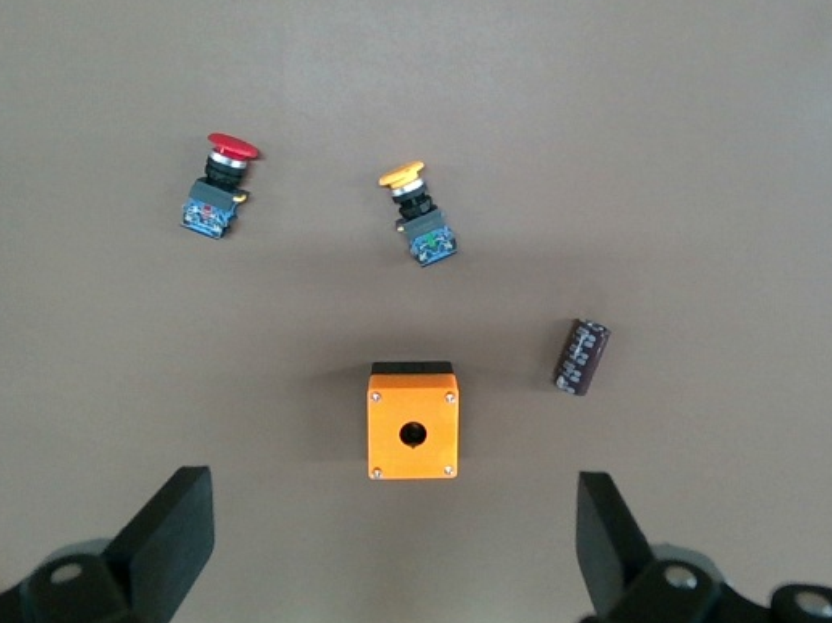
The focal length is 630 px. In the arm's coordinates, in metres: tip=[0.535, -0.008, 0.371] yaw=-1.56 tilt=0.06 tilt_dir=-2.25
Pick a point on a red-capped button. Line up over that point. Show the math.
Red-capped button: pixel (235, 148)
Going straight down, the gripper lands at: (402, 261)
Gap right in the picture ≈ -0.127 m
Gap up in the picture ≈ 0.096 m
Picture right, in the arm's axes = (cos(yaw), sin(yaw)) = (cos(-1.56), sin(-1.56)) = (0.011, -1.000)
Picture up, in the arm's axes = (-sin(yaw), cos(yaw)) = (1.000, 0.011)
Move = gap right × picture right + gap up × picture up = -0.127 × (0.011, -1.000) + 0.096 × (1.000, 0.011) = (0.095, 0.128) m
New position = tip + move = (0.535, -0.008) + (0.095, 0.128) = (0.630, 0.120) m
Distance to move = √(0.095² + 0.128²) = 0.159 m
Lined up before the move (within 0.02 m)? 0.159 ≥ 0.02, so no
